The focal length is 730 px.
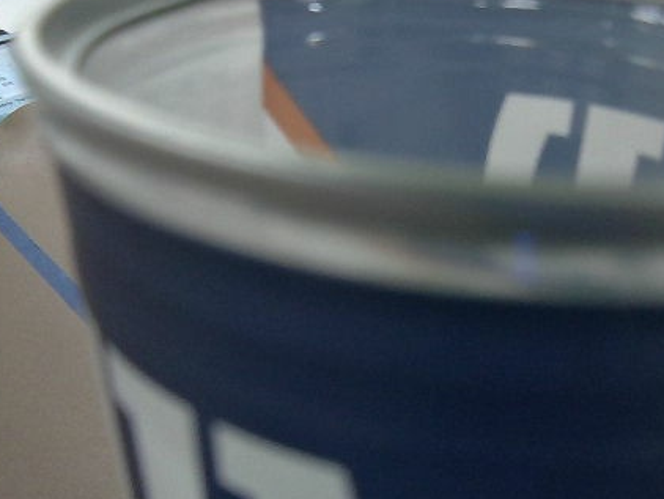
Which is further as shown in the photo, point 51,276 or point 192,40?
point 51,276

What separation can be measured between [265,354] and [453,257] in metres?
0.045

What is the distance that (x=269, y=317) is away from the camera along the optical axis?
15.0 centimetres

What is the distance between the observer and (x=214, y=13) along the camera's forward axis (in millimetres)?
218

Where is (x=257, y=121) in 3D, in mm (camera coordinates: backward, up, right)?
(-212, 37, -22)

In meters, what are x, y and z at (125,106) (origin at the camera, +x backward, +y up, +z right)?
(-0.173, 0.034, -0.048)

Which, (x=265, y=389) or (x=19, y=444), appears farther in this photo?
(x=19, y=444)

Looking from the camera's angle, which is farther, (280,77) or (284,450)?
(280,77)

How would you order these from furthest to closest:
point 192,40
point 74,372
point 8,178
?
point 8,178 → point 74,372 → point 192,40

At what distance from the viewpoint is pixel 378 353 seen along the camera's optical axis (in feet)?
0.480

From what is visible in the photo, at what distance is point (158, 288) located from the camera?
0.539 ft

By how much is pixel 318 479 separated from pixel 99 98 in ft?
0.343

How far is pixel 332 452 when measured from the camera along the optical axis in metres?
0.146

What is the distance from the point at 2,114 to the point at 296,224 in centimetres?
45.2

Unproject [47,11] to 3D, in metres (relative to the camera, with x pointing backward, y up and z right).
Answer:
(-0.210, 0.067, -0.080)

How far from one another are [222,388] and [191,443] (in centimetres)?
1.8

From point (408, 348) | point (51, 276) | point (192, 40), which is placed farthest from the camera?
point (51, 276)

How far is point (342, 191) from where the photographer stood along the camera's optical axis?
15.5cm

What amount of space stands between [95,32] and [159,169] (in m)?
0.073

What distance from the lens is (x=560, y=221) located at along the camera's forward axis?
168 mm

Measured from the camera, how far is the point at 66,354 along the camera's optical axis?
13.19 inches

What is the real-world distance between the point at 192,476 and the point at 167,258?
1.93 inches

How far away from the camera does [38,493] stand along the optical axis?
27.4 centimetres
